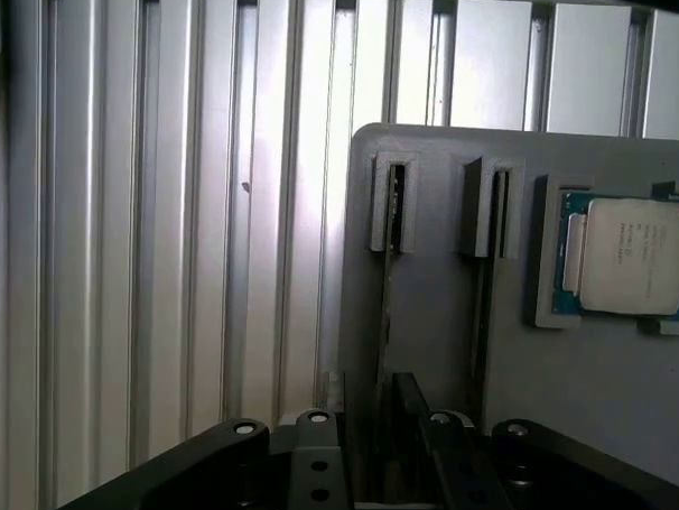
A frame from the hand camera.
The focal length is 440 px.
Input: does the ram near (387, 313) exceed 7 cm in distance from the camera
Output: Yes.
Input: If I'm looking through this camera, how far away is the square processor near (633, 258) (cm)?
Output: It's 16.1 cm away.
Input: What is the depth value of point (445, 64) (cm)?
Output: Somewhere near 18.1 cm.
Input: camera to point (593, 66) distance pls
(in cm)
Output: I'd estimate 17.9 cm.
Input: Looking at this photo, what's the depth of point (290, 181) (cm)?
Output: Somewhere near 18.4 cm.
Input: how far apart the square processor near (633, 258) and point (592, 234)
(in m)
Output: Around 0.018 m, point to point.
